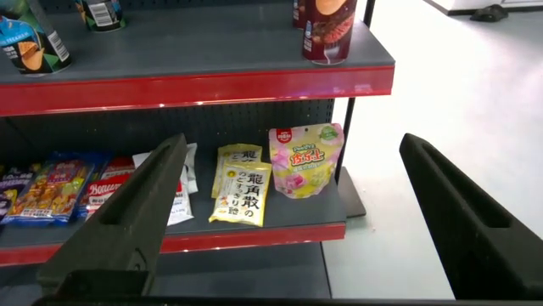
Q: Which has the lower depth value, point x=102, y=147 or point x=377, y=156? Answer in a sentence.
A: Of point x=102, y=147 and point x=377, y=156, the shallower in depth is point x=102, y=147.
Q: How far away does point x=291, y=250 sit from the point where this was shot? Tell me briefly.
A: Point x=291, y=250 has a depth from the camera of 1.1 m.
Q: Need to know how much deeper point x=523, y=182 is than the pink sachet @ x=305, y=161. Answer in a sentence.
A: Taking the pink sachet @ x=305, y=161 as the reference, point x=523, y=182 is farther away by 0.9 m.
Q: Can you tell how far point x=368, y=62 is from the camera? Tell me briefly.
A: Judging by eye, point x=368, y=62 is 0.4 m from the camera.
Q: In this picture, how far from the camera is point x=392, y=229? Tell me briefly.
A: The camera depth at point x=392, y=229 is 1.4 m.
